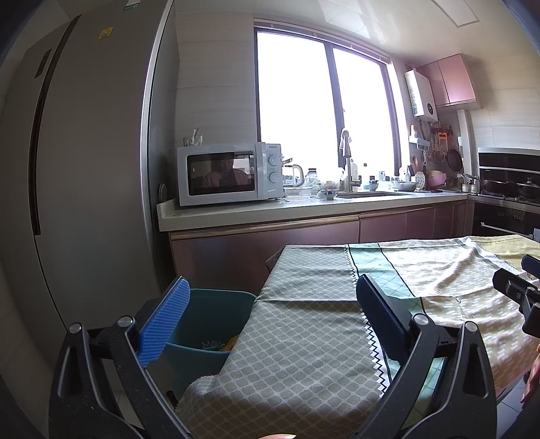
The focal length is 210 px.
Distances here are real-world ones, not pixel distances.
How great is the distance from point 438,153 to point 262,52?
2.018m

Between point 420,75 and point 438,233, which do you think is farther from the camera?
point 420,75

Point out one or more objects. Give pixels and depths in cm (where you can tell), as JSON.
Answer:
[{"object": "teal bin", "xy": [215, 313], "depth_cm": 42.3}, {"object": "tall fridge", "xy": [84, 168]}, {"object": "microwave", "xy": [229, 172], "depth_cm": 82.2}, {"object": "patterned cloth", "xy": [303, 338], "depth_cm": 21.1}]

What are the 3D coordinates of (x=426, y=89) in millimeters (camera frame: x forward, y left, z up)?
(1415, -1628, 1360)

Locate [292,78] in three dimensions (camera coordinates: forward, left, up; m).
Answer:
(1.315, -0.148, 1.055)

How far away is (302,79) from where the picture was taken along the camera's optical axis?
4.389ft

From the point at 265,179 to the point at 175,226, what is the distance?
41.4 centimetres

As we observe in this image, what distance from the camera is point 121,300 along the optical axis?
0.487m

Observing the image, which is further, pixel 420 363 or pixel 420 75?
pixel 420 75

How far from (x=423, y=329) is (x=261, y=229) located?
0.637 m

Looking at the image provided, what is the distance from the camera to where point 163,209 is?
60.9 centimetres

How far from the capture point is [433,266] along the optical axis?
33.6cm

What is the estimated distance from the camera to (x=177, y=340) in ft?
1.140

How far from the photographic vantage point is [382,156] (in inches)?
66.28

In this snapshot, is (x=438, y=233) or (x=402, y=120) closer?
(x=438, y=233)

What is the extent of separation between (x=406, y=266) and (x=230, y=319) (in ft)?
1.314

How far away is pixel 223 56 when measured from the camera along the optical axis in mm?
1030

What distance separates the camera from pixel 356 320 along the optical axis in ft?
0.755
